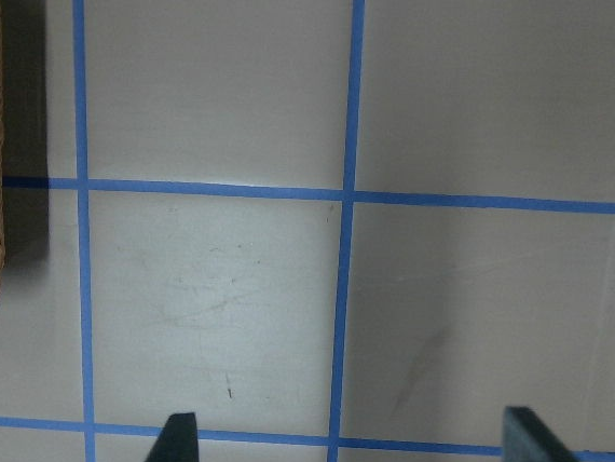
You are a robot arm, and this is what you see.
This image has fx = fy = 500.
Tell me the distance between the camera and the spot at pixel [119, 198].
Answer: ~45.3 cm
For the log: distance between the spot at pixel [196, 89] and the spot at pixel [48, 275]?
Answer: ~22.3 cm
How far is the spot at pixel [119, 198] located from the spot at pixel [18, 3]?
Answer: ~18.4 cm
